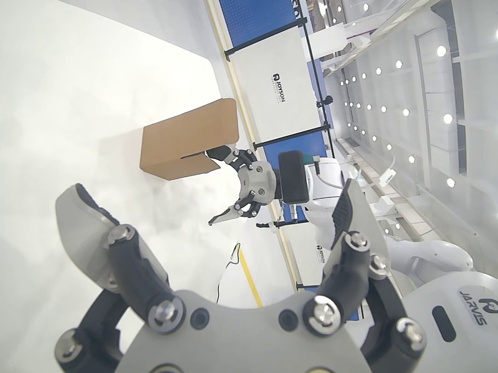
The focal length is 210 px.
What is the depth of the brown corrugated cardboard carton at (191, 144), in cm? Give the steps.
Actual size ≈ 10.3 cm
Edge pixels: (180, 115), (202, 173)
Size in pixels = √((202 − 180)² + (173 − 115)²) = 62 px
Distance from the camera = focal length × actual size ÷ size in pixels = 210 × 10.3 ÷ 62 = 34.9 cm
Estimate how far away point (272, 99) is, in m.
2.920
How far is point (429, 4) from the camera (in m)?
3.639
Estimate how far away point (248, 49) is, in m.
2.762
